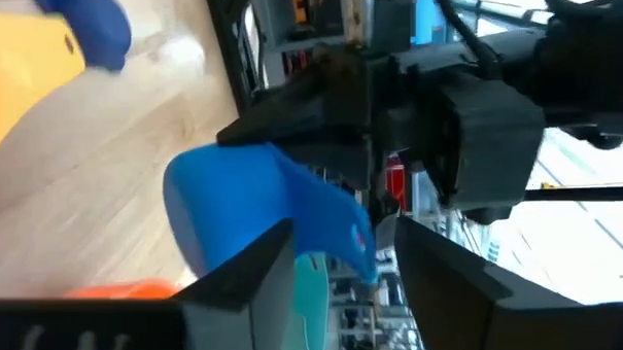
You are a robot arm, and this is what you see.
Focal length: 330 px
Prompt: What's the z-distance of the point at column 575, row 213 from the camera?
Response: I'd estimate 3.234 meters.

Prompt: The point at column 29, row 248 closer than 0.34 meters to the lens? Reply YES or NO.
Response: YES

Prompt: the point at column 559, row 226 vs the point at column 347, row 176, which is further away
Response: I think the point at column 559, row 226.

Prompt: The point at column 452, row 181: more than 0.07 meters from the lens or not? Reply YES or NO.
Response: YES

Prompt: Depth to the point at column 268, row 327, please.
Response: Looks like 0.070 meters.

